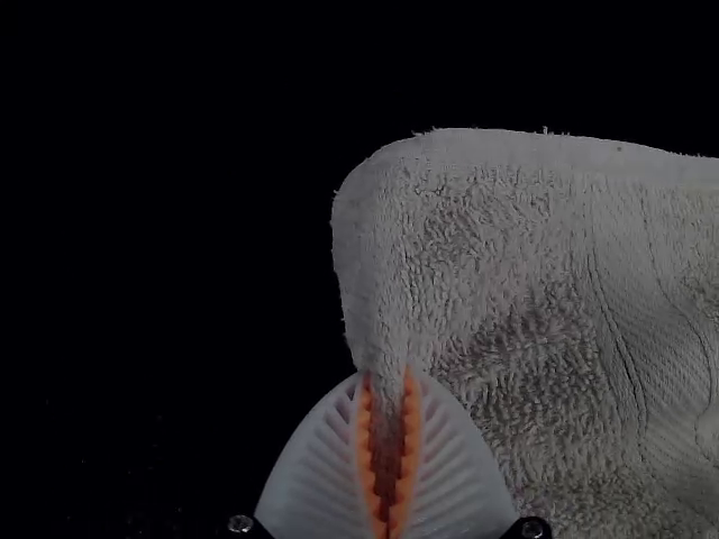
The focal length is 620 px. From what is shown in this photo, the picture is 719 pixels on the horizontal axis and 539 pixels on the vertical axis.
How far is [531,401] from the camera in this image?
0.151 m

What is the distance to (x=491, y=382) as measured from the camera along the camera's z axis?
0.493 ft

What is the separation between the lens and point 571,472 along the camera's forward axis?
0.148 metres

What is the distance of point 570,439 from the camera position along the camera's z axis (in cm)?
15.0

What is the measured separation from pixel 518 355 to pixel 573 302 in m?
0.021

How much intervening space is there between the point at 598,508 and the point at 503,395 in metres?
0.042

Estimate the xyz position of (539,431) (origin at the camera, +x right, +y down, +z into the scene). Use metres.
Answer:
(0.037, 0.038, 0.149)

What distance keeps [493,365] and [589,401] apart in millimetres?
29

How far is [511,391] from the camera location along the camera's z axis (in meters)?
0.151

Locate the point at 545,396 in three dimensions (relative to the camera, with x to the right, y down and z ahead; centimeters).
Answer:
(3.9, 3.0, 15.2)

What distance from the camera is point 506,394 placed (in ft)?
0.493

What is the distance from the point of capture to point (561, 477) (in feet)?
0.482

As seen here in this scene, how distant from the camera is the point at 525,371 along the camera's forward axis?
6.00 inches

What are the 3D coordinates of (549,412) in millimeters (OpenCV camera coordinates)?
(40, 34, 151)

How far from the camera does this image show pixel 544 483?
0.146 m
